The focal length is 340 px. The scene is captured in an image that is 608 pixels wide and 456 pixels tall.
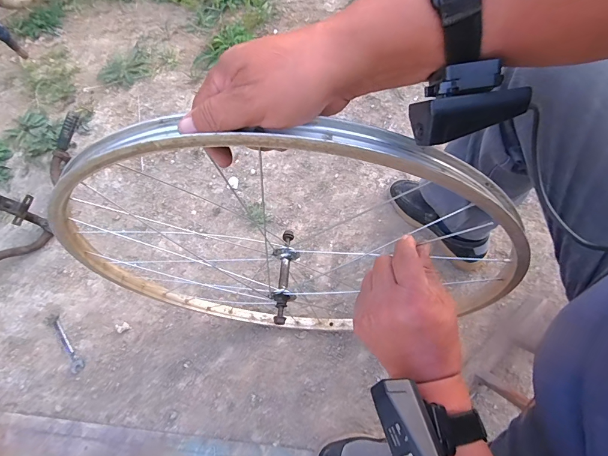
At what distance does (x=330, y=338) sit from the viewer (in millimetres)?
732

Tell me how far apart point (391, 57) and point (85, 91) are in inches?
42.63

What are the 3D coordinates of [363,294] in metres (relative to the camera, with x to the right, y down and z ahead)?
(0.057, 0.063, 0.322)

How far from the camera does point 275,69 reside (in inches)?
8.12

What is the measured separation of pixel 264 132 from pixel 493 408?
2.427ft

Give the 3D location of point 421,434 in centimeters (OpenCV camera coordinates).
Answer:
(8.2, 14.4, 23.5)

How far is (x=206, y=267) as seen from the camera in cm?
79.7

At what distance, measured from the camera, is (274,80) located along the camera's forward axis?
207 mm

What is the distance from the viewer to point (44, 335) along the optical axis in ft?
2.434

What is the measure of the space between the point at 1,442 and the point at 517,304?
1071 millimetres

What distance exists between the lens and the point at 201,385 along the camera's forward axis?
70.6 cm

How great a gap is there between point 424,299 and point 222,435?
59.3cm

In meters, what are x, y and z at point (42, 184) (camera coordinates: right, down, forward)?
(-0.674, -0.112, 0.871)

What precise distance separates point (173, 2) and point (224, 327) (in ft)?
3.486

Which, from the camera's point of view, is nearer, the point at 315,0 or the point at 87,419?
the point at 87,419

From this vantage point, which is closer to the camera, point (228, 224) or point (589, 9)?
point (589, 9)

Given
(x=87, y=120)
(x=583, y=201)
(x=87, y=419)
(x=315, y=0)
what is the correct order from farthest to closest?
(x=315, y=0), (x=87, y=120), (x=87, y=419), (x=583, y=201)

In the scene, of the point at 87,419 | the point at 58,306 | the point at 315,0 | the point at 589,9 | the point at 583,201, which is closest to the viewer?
the point at 589,9

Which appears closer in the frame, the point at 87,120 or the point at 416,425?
the point at 416,425

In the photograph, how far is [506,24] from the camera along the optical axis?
195 millimetres

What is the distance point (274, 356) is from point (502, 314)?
49.4 centimetres

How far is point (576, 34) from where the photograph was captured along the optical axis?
201 mm

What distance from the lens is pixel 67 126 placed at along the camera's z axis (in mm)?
846
